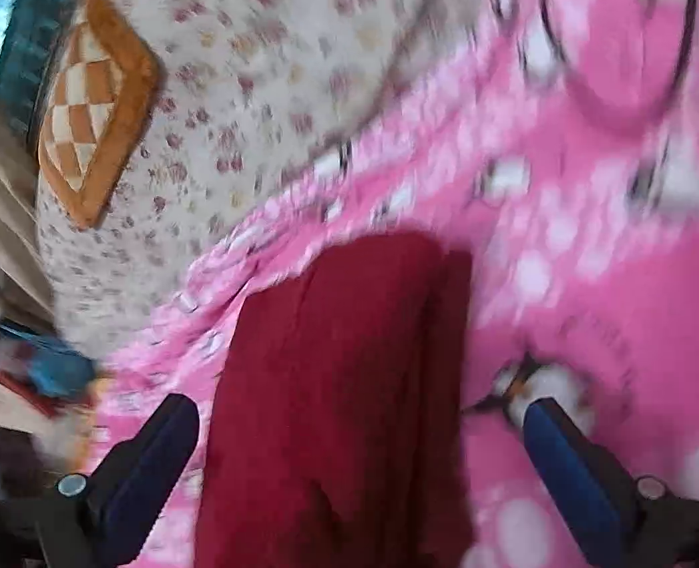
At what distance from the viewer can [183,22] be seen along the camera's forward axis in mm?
408

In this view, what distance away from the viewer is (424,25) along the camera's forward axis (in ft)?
1.021

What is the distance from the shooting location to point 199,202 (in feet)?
1.776

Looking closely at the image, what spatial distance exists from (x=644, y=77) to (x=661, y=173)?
0.048m

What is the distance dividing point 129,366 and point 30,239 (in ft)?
1.751

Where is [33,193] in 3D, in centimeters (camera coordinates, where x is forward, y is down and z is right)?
(83.3, -24.2, -84.8)

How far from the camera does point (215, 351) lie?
0.538 m

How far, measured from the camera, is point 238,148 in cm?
47.6

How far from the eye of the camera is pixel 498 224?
202 millimetres

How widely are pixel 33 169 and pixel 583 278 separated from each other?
1.216 metres

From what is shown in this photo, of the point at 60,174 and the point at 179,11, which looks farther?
the point at 60,174

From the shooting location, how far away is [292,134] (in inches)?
16.68

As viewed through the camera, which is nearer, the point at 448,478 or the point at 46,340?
the point at 448,478

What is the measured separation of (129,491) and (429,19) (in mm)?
387

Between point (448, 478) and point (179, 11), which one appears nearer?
point (448, 478)

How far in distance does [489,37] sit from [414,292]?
0.801 feet

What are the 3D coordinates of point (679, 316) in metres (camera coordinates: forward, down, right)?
(0.098, 0.010, 0.104)

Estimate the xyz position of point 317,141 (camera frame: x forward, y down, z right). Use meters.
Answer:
(0.402, -0.147, -0.033)

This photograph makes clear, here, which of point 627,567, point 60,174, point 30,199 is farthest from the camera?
point 30,199

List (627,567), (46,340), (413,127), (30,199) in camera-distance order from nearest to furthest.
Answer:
(627,567) → (413,127) → (30,199) → (46,340)

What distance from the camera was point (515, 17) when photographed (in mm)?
252

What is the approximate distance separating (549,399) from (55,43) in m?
1.172

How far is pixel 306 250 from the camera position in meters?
0.433
